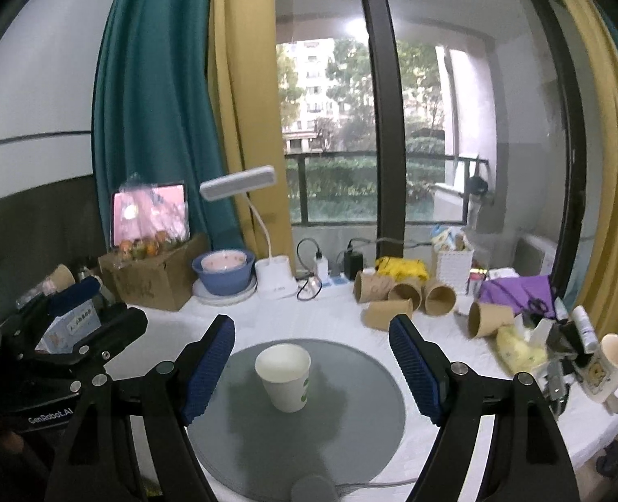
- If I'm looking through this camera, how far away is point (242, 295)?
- Around 0.596 meters.
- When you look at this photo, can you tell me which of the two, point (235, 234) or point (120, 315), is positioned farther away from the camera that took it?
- Point (235, 234).
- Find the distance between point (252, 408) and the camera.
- Around 0.303 meters.
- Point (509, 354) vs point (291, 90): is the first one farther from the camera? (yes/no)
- No.
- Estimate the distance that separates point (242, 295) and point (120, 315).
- Around 0.492 meters.
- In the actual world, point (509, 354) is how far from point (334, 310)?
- Around 0.379 meters.
